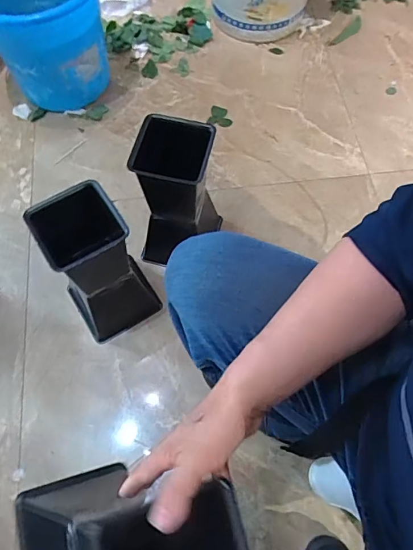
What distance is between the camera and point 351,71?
1146 millimetres

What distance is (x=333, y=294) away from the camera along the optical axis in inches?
14.50

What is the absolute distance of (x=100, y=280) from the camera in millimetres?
808

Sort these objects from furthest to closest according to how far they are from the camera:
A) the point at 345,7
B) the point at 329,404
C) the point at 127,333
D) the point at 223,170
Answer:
the point at 345,7 > the point at 223,170 > the point at 127,333 > the point at 329,404

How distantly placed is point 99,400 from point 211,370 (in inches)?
15.74

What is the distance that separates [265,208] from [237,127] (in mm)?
246

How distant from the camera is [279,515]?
2.371ft

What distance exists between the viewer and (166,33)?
1.172 metres

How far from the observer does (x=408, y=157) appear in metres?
1.027

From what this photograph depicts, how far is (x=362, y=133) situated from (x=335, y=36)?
0.364 metres

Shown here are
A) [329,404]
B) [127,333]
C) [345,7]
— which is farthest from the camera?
[345,7]

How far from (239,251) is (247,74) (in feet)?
2.864

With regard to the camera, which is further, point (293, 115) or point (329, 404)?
point (293, 115)

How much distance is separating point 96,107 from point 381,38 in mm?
815

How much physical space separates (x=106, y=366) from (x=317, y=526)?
46.4cm

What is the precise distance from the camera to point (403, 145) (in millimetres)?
1047

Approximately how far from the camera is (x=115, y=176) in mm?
986

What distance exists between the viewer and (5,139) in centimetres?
104.6

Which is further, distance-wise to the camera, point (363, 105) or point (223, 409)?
point (363, 105)

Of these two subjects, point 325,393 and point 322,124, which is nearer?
point 325,393

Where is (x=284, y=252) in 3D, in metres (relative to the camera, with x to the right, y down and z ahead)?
(0.083, -0.024, 0.457)

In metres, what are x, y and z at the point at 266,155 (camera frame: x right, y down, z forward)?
(0.143, -0.285, 1.019)

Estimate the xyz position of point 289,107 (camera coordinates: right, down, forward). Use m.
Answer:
(0.211, -0.424, 1.083)
